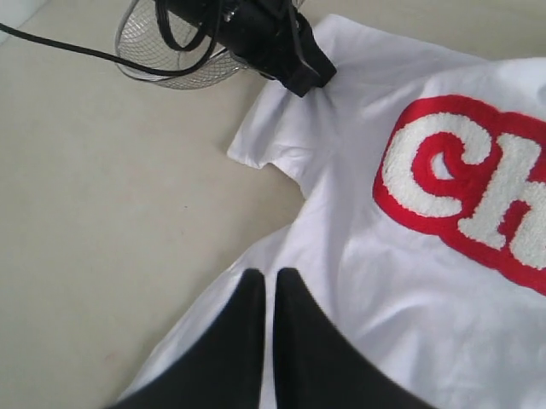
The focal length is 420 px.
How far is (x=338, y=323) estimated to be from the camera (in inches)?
10.95

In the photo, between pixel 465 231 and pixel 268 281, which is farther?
pixel 465 231

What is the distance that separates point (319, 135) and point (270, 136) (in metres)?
0.048

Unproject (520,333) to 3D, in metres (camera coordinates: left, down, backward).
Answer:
(-0.140, 0.083, -0.239)

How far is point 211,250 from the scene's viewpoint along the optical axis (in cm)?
36.0

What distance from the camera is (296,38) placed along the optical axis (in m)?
0.305

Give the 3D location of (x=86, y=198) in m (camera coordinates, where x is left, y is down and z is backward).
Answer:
(0.199, 0.013, -0.456)

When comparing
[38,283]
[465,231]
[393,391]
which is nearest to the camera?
[393,391]

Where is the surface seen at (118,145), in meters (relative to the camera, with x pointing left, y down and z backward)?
(0.175, -0.047, -0.483)

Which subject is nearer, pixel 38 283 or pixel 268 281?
pixel 268 281

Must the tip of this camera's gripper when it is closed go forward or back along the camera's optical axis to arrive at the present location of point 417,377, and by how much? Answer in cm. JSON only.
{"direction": "forward", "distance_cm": 11.9}

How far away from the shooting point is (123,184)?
1.460 ft

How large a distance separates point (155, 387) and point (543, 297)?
254mm

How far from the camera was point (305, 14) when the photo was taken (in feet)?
1.542

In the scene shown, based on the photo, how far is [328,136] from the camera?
0.355 m

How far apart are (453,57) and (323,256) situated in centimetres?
19.9

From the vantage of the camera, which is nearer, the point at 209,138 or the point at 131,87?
the point at 209,138

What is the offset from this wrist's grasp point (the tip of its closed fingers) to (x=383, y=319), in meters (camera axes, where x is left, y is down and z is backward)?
(-0.070, 0.051, -0.143)

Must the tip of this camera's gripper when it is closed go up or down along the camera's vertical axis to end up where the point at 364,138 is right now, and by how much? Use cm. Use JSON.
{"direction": "up", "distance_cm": 7.0}

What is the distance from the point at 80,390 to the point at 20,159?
0.330 metres

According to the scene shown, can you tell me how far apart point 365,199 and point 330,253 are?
46 millimetres

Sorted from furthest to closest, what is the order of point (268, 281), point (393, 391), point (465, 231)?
point (465, 231)
point (268, 281)
point (393, 391)

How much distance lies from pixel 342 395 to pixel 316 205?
0.852 ft

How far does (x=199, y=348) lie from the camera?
0.249ft

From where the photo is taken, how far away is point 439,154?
30.0cm

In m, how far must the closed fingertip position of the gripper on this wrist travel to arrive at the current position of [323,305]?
0.179

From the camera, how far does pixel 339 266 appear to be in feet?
0.947
